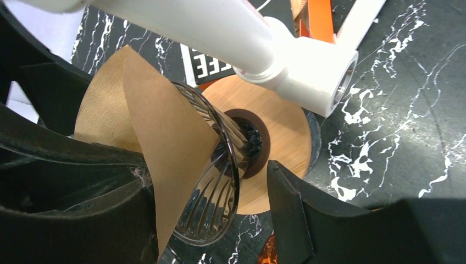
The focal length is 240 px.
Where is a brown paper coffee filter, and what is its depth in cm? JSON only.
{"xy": [138, 117], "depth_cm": 10.3}
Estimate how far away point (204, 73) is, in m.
0.290
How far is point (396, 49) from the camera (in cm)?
23.7
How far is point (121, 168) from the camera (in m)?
0.129
